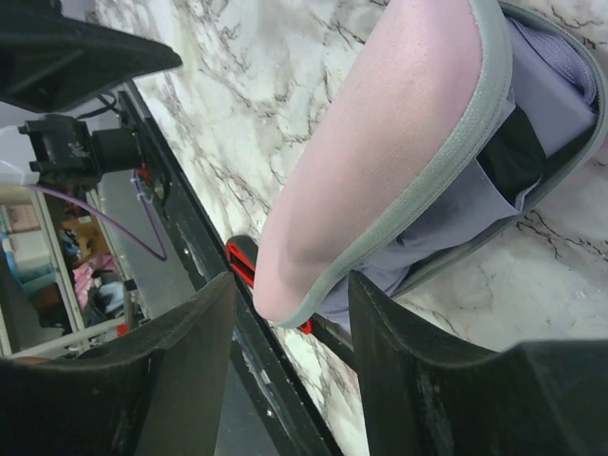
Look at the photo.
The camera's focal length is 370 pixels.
The red-and-black utility knife located at (242,261) to the right of the gripper? Answer: No
Moving right, would the umbrella located at (380,142) be retreating from the gripper? Answer: Yes
To get to the red-and-black utility knife located at (242,261), what vertical direction in the photo does the umbrella located at (380,142) need to move in? Answer: Down
Benchmarked against the red-and-black utility knife located at (242,261), is the umbrella located at (380,142) farther or closer from the viewer's standpoint? Answer: Closer
